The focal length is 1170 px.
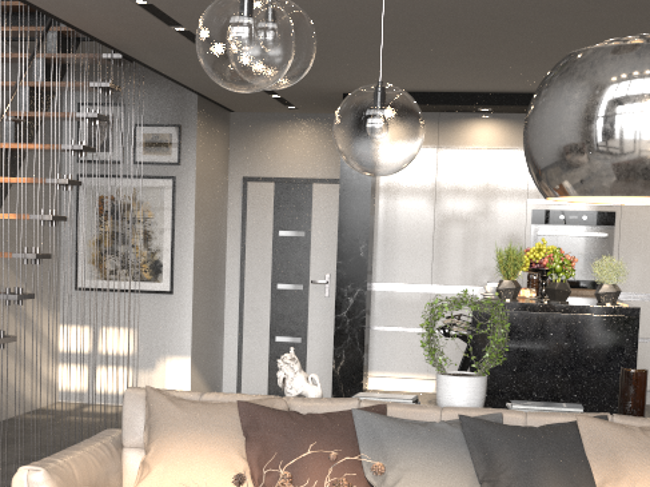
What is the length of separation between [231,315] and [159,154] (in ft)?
6.22

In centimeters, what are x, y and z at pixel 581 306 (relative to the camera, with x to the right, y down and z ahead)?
(140, 35, 643)

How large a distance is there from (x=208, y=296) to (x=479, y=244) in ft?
8.12

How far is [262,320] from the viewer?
1098 centimetres

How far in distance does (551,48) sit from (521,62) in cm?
53

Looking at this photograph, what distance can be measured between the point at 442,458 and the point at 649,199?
259 centimetres

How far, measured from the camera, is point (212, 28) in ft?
9.02

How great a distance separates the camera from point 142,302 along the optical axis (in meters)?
9.94

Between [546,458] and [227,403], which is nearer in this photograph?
[546,458]

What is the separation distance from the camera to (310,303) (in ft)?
35.8

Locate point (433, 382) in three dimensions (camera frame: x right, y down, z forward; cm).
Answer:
(90, 116, 971)

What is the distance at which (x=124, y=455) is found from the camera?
465cm

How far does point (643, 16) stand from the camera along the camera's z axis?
618 cm

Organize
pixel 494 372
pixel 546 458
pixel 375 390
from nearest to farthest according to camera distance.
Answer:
pixel 546 458, pixel 494 372, pixel 375 390

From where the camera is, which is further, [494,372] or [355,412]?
[494,372]

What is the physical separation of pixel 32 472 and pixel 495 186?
6277 mm

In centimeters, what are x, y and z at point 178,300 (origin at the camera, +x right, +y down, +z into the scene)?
(-125, 49, 989)

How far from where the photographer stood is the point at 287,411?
4478mm

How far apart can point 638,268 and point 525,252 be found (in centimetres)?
281

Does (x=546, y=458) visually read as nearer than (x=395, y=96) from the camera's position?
No

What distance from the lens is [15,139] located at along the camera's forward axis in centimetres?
755

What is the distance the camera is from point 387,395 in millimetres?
4981

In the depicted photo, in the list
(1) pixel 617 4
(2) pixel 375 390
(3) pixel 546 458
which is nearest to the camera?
(3) pixel 546 458
